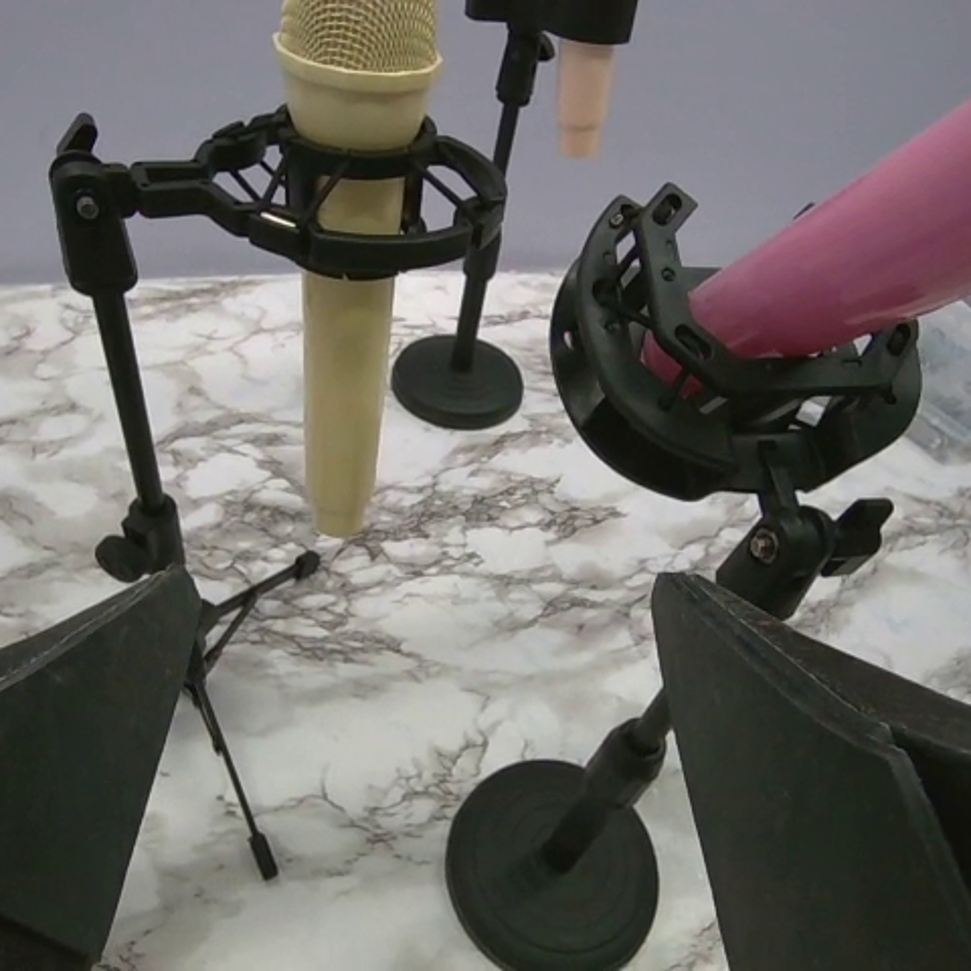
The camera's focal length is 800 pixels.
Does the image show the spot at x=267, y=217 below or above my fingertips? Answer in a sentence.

In the image, the spot at x=267, y=217 is above the fingertips.

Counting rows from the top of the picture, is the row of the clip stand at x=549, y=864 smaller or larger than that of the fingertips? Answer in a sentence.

The row number is larger for the clip stand at x=549, y=864.

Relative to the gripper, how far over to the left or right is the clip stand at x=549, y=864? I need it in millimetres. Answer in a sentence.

In the left-right direction, the clip stand at x=549, y=864 is displaced from the claw by 50 mm right.

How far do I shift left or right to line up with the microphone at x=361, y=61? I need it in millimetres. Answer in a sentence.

Relative to the jaws, the side-to-side position of the microphone at x=361, y=61 is 22 mm left.

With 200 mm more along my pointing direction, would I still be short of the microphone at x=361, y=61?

No

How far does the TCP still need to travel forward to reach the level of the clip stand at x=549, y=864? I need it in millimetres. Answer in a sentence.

To be level with the clip stand at x=549, y=864, the gripper must still advance 30 mm.

